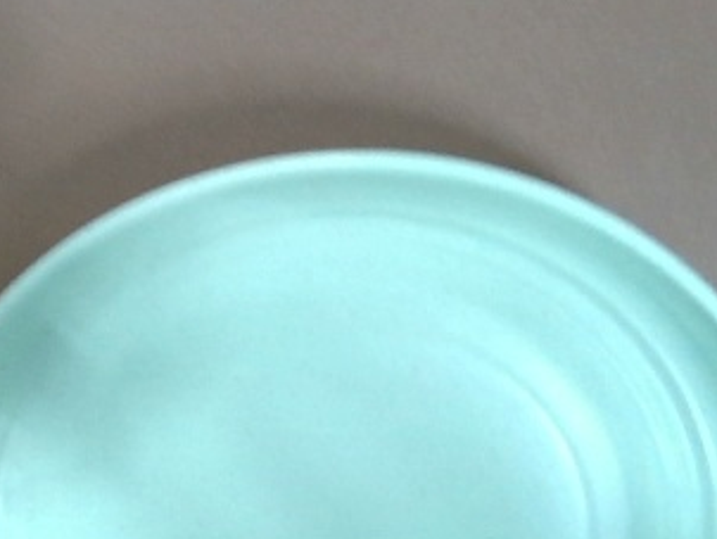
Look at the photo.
I want to know how far the pale green plate @ [509, 468] is from the camera.
A) 0.329 m
B) 0.091 m
C) 0.214 m
D) 0.140 m
C
Please tell me the depth of pixel [55, 300] as seen from the camera.
A) 0.042 m
B) 0.182 m
C) 0.087 m
D) 0.380 m
B
How far away does pixel [442, 278] sit from the point where this was shot?
A) 0.310 m
B) 0.200 m
B
What's the z-distance of pixel [27, 119] from the camera?
A) 0.331 m
B) 0.192 m
C) 0.570 m
B
the depth at pixel [340, 452]?
A) 0.474 m
B) 0.316 m
C) 0.211 m
C
Between pixel [55, 300] and the pale green plate @ [509, 468], what's the distance?
A) 0.226 m
B) 0.109 m
C) 0.469 m
B
Can you tell how far pixel [335, 471] is from the camera?
A) 0.358 m
B) 0.212 m
B
